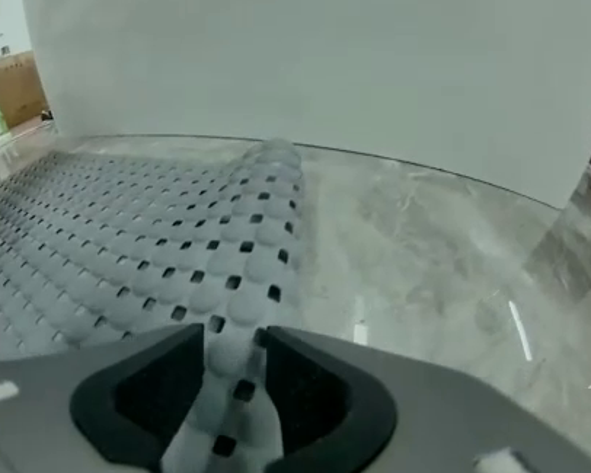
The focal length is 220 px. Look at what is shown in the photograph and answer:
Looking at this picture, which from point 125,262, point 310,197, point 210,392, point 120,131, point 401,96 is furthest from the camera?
point 120,131

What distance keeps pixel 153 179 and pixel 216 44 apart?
0.246 m

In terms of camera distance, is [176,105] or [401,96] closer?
[401,96]

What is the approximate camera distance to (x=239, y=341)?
116 millimetres

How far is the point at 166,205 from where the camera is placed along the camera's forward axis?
21.3 centimetres

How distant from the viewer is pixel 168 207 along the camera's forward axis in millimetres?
210

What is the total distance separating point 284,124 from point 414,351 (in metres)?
0.355

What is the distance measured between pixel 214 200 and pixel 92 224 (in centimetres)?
14.8

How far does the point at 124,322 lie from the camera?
0.110 metres

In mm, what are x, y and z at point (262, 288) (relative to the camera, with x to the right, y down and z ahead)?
(-19, 32, 133)

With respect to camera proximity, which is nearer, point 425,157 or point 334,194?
point 334,194

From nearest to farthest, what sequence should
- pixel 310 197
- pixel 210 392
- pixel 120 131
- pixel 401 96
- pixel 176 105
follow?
pixel 210 392 → pixel 310 197 → pixel 401 96 → pixel 176 105 → pixel 120 131

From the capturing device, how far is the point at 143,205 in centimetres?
20.8

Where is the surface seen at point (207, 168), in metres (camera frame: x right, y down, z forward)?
(-0.122, -0.097, 0.283)

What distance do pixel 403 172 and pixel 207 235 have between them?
317 mm

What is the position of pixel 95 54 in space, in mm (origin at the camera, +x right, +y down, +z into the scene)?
(-397, -390, 246)

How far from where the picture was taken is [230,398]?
104 mm

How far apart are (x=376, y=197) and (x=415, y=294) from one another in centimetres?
13.6

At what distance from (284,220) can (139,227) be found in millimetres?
149

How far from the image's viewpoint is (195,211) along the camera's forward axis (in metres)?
0.182

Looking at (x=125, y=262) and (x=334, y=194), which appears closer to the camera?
(x=125, y=262)

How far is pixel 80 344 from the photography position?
0.094m

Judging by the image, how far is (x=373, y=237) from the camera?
22.1cm
